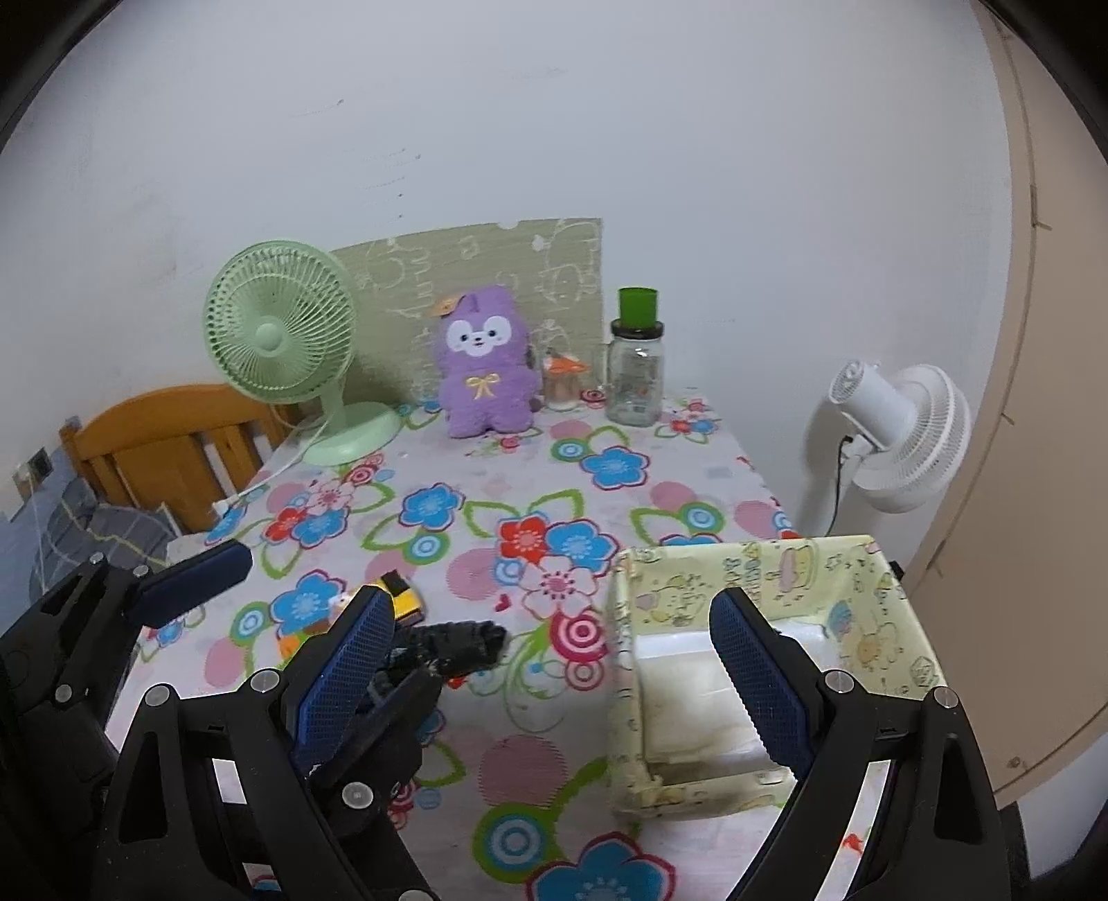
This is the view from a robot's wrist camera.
If the image's left-right axis were reversed, which side of the purple plush toy would the green desk fan be on: left or right?
A) right B) left
-> A)
Suppose the arm on whichever side of the frame is closer handles the green desk fan. Is that the left-side arm?
A) no B) yes
-> B)
Which side of the image, right or left, is farther from the yellow cartoon-print fabric box located at x=840, y=586?
A) right B) left
-> B)
